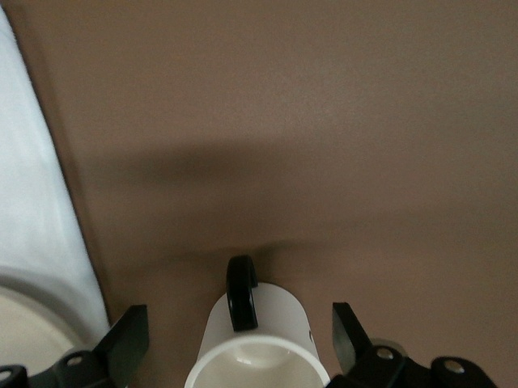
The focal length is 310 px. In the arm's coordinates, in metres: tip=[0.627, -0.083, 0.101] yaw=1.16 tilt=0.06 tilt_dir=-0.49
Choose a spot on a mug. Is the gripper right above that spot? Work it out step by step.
Mug: pixel (254, 341)
Going straight down, the gripper lands at: (244, 275)
Gap right in the picture: about 0.006 m
Gap up in the picture: about -0.034 m
Picture right, in the arm's axes = (cos(yaw), sin(yaw)) = (cos(1.16), sin(1.16)) = (0.399, 0.917)
Picture up, in the arm's axes = (-sin(yaw), cos(yaw)) = (-0.917, 0.399)
Move = gap right * picture right + gap up * picture up = 0.006 * (0.399, 0.917) + (-0.034) * (-0.917, 0.399) = (0.034, -0.008) m
Target = tip + move = (0.627, -0.083) + (0.034, -0.008) = (0.661, -0.091) m
Length of the move = sqrt(0.034^2 + (-0.008)^2) = 0.035 m
Lined up (within 0.02 m)? 0.035 >= 0.02, so no
